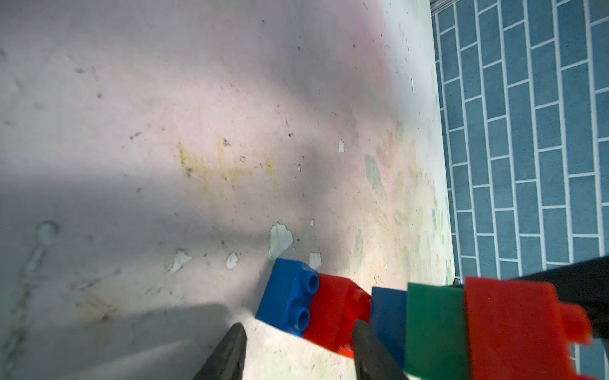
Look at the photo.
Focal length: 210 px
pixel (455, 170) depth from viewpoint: 63 cm
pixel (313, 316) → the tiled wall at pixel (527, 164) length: 72 cm
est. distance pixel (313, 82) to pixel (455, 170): 66 cm
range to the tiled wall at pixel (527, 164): 53 cm
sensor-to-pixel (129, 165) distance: 7 cm
